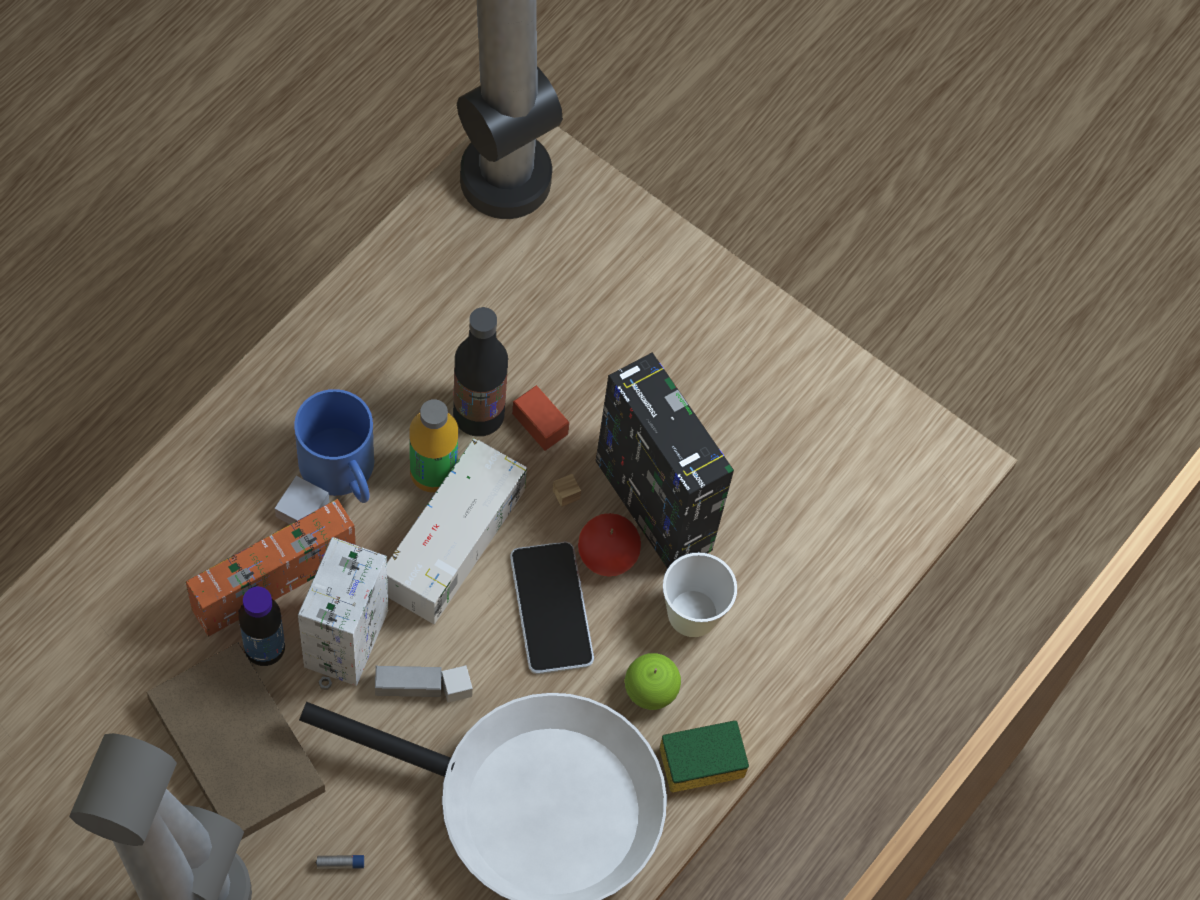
Question: Depth estimate for the surface at <349, 483>, please.
Answer: 283 cm.

Question: For the block at <300, 500> and the surface at <183, 859>, which is farther from the camera?
Answer: The block at <300, 500>.

Question: Give me the range from the camera to the bottle at <432, 445>.
Answer: 275 cm.

